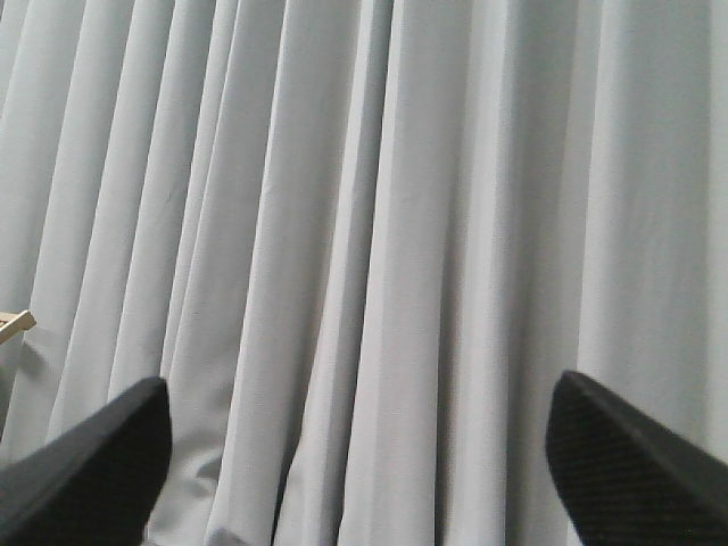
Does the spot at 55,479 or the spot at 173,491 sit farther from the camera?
That would be the spot at 173,491.
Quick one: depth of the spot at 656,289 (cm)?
Close to 51.2 centimetres.
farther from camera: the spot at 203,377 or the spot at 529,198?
The farther one is the spot at 203,377.
